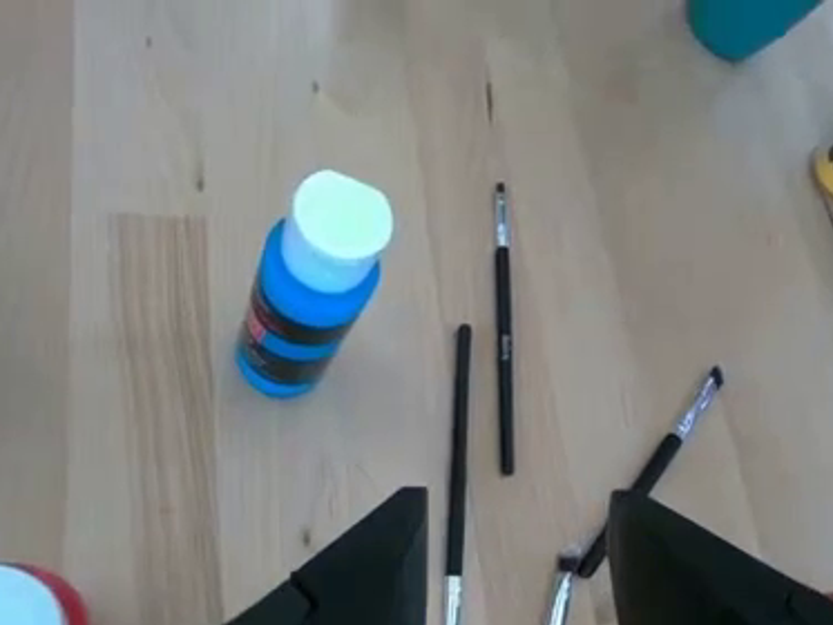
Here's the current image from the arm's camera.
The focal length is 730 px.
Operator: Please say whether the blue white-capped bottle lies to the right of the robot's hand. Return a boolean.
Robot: False
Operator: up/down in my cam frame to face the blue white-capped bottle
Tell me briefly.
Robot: Up.
